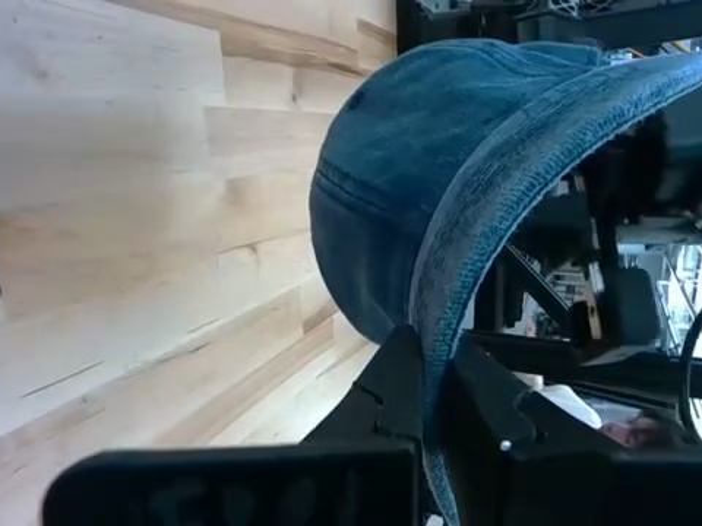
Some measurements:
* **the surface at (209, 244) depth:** 29.2 centimetres
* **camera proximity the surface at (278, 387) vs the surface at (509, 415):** The surface at (509, 415)
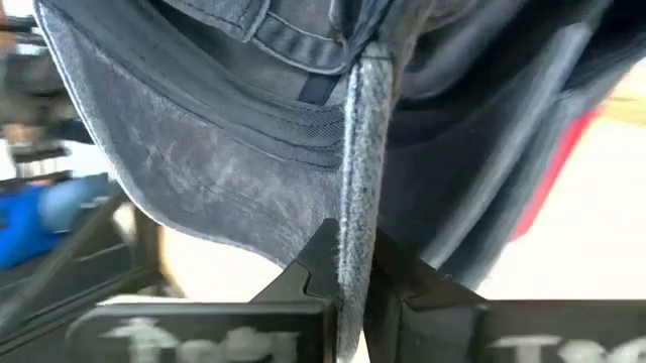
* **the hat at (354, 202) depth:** 6.8 centimetres
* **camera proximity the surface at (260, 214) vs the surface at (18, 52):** The surface at (260, 214)
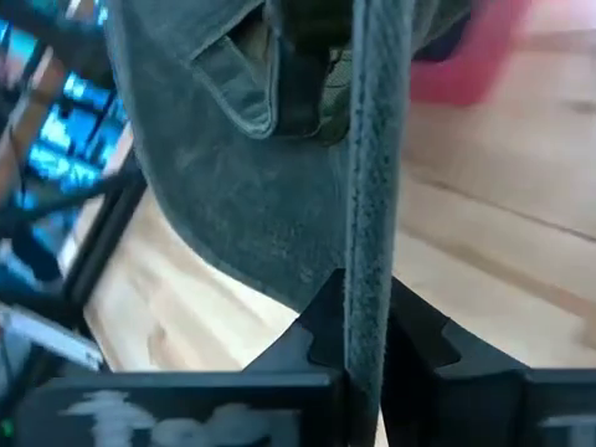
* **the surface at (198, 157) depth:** 17.4 centimetres
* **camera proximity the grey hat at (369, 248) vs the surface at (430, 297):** The grey hat at (369, 248)
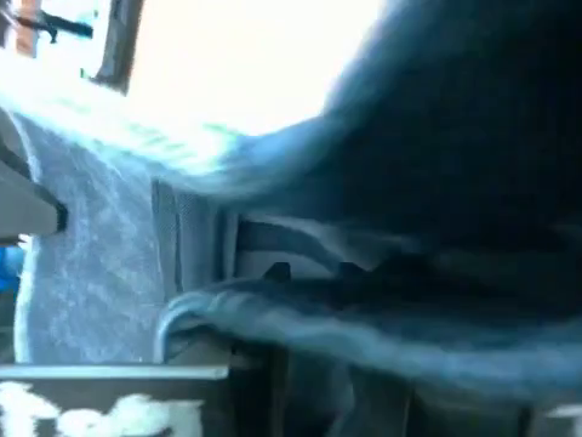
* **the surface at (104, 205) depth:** 16.3 centimetres
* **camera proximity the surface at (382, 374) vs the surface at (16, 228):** The surface at (382, 374)
